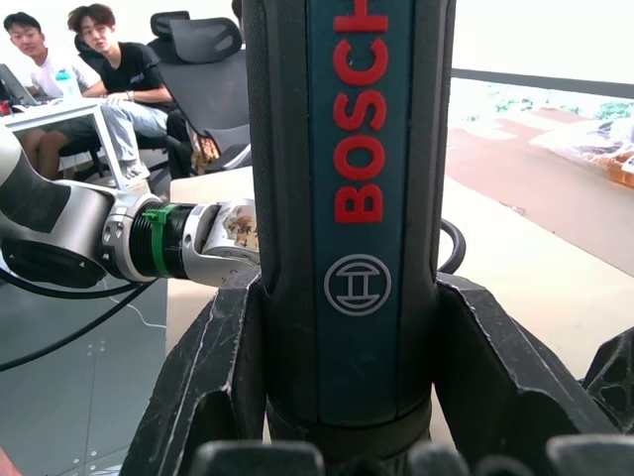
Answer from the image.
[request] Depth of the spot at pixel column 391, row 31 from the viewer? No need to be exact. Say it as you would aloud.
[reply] Six centimetres
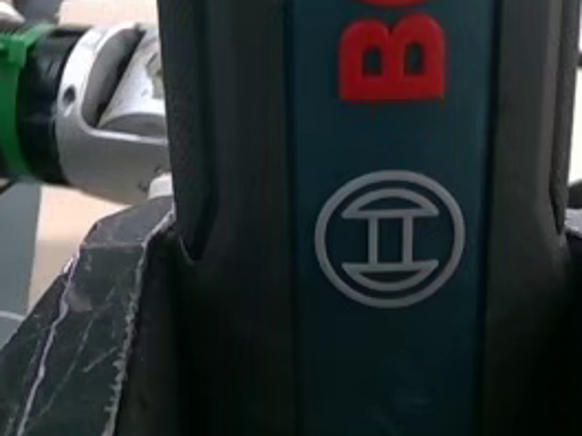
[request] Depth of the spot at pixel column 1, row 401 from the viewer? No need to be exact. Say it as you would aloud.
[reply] Six centimetres
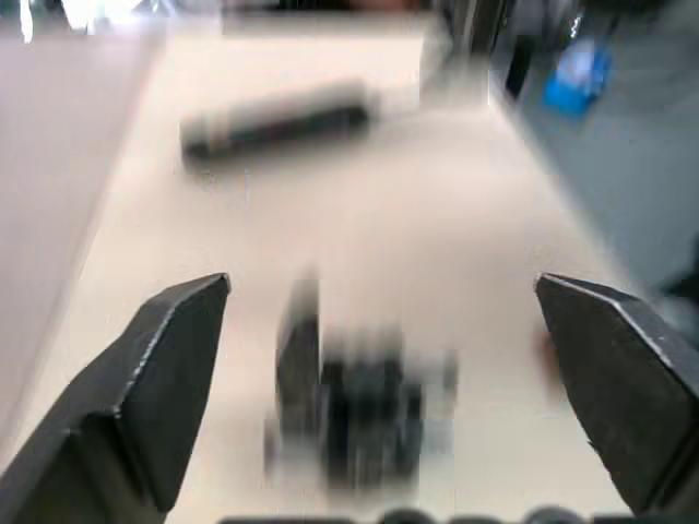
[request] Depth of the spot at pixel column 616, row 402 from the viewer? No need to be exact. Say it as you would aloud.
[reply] Seven centimetres
